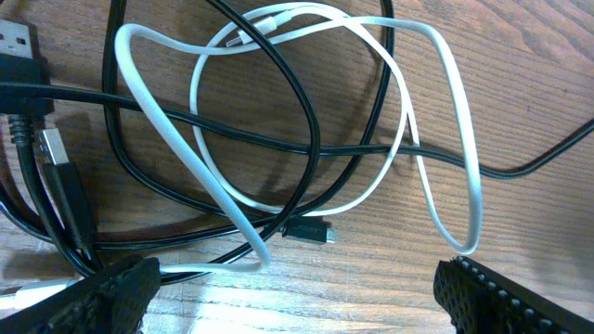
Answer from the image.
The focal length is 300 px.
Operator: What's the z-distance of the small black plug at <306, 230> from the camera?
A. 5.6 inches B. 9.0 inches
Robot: A
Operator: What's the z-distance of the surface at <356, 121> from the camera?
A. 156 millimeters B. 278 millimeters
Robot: A
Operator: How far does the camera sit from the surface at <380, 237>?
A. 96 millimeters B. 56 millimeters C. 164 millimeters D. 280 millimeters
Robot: C
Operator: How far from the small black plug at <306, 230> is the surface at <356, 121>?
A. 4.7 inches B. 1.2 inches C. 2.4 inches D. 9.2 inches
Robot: C
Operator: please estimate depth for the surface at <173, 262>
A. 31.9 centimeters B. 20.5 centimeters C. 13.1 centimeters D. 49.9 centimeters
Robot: C
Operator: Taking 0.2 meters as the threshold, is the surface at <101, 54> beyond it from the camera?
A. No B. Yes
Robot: A
